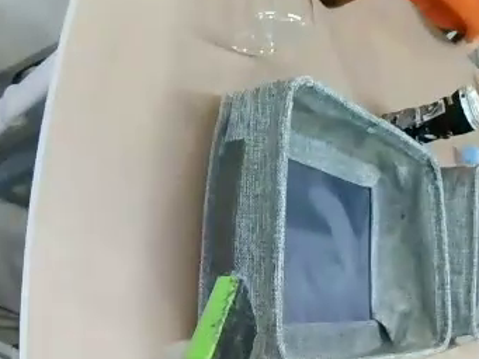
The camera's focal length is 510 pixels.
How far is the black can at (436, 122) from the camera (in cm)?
62.7
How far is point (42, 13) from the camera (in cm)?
119.4
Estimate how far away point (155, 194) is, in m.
0.38
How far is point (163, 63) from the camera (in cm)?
40.9
